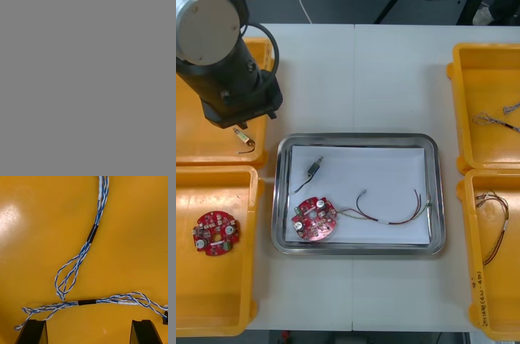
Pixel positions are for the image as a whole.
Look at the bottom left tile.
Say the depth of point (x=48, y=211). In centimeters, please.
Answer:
18.0 centimeters or so.
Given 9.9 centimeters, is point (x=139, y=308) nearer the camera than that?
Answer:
no
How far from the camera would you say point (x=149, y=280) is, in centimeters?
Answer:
Point (x=149, y=280) sits about 20.6 centimeters away.
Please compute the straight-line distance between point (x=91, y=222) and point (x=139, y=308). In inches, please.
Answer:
Looks like 4.5 inches.
